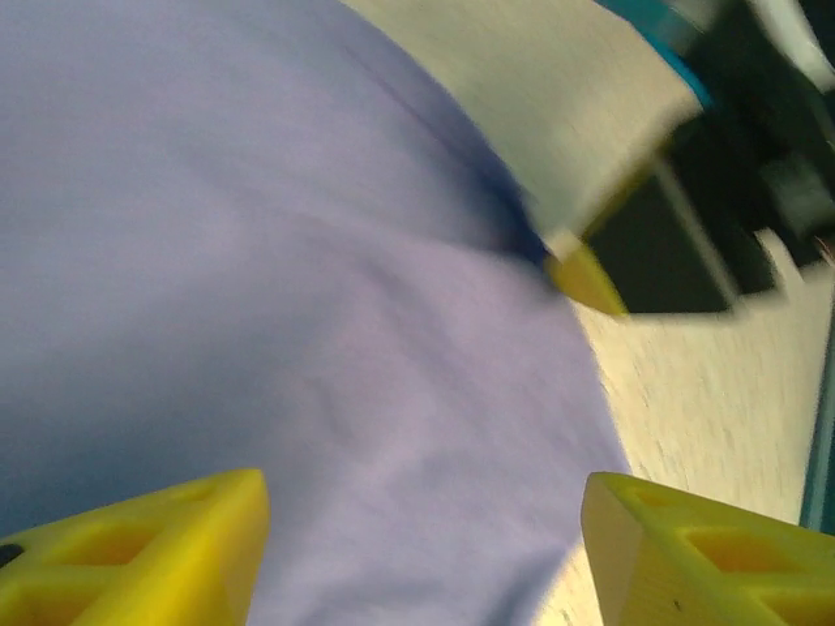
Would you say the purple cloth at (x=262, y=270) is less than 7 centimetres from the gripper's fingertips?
no

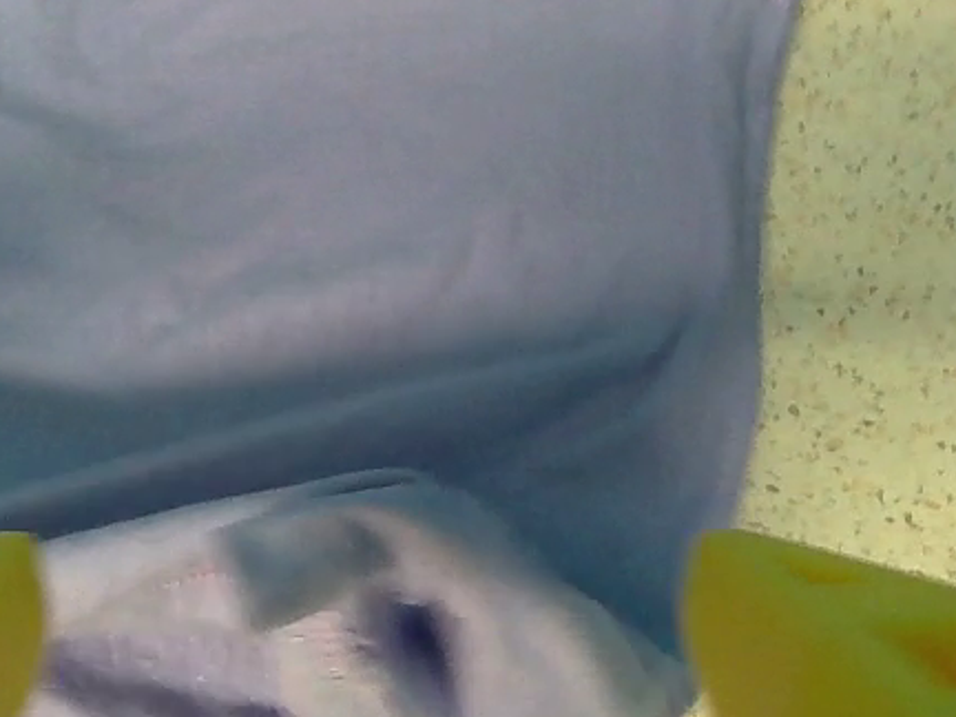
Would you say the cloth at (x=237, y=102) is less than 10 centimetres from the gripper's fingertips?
no

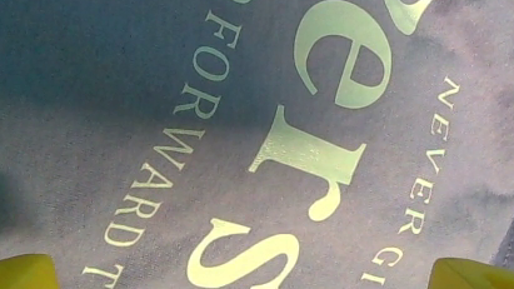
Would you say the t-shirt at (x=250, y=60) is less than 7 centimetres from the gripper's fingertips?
yes

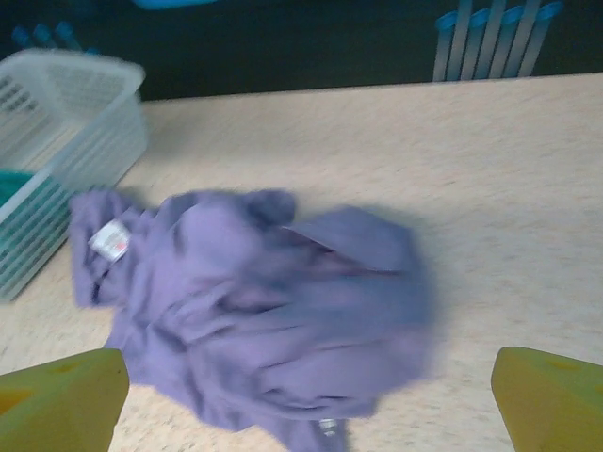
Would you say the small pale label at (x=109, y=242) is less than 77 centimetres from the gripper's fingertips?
yes

